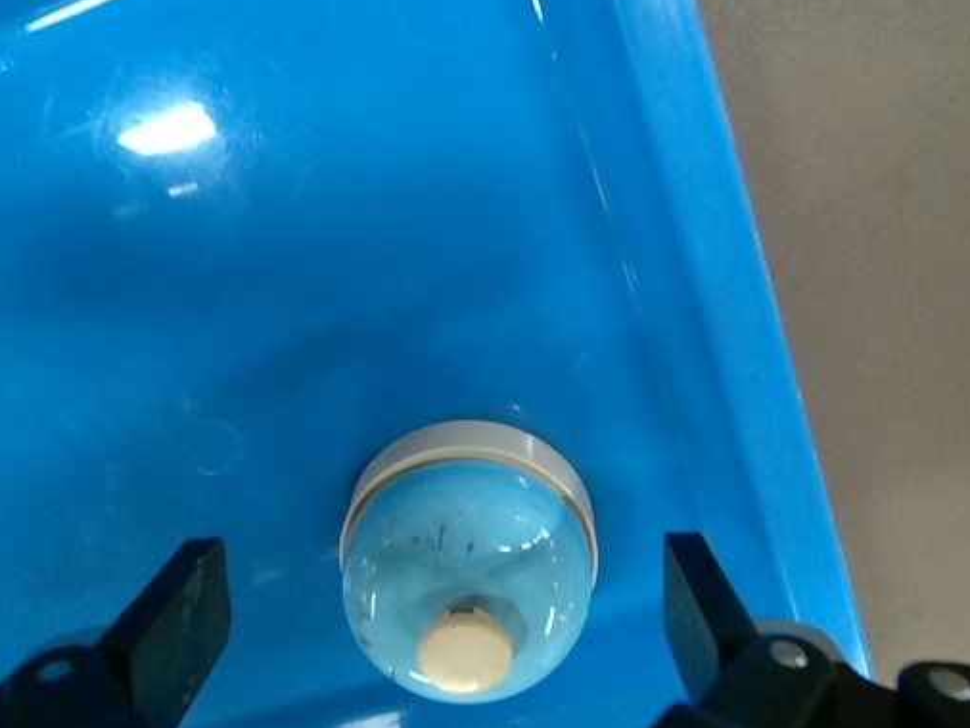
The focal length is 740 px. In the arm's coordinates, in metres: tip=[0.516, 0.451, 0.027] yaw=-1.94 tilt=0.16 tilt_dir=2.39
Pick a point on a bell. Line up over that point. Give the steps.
Bell: at (466, 554)
Where the gripper would land: (444, 548)
Gap right in the picture ~ 0.006 m
Gap up in the picture ~ 0.002 m
Picture right, in the arm's axes = (cos(yaw), sin(yaw)) = (cos(-1.94), sin(-1.94)) = (-0.361, -0.933)
Picture up, in the arm's axes = (-sin(yaw), cos(yaw)) = (0.933, -0.361)
Move = gap right * picture right + gap up * picture up = 0.006 * (-0.361, -0.933) + 0.002 * (0.933, -0.361) = (0.000, -0.006) m
Target = tip + move = (0.516, 0.451) + (0.000, -0.006) = (0.516, 0.445) m
Distance to move = sqrt(0.000**2 + (-0.006)**2) = 0.006 m
Lined up already (within 0.02 m)? 0.006 < 0.02, so yes
